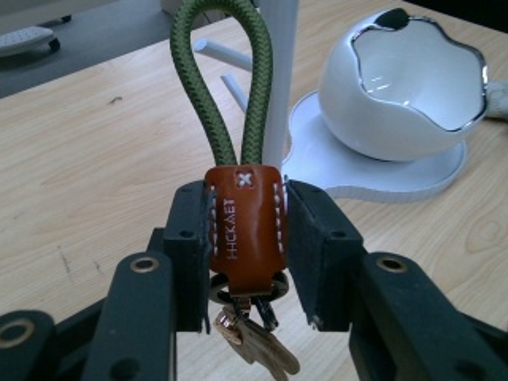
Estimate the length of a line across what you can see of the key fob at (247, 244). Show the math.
Physical span ≈ 3.4 cm
Edges: (243, 166), (250, 296)
Apparent span = sqrt((250 - 243)^2 + (296 - 166)^2) = 130 px
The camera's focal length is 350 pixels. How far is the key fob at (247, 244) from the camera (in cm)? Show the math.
Depth = focal length * physical span / apparent span = 350 * 3.4 / 130 = 9.2 cm
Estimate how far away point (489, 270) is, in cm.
25.7
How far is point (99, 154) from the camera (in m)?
0.357
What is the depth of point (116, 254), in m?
0.278
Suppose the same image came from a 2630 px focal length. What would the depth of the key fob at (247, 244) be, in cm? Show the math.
Depth = focal length * physical span / apparent span = 2630 * 3.4 / 130 = 68.8 cm
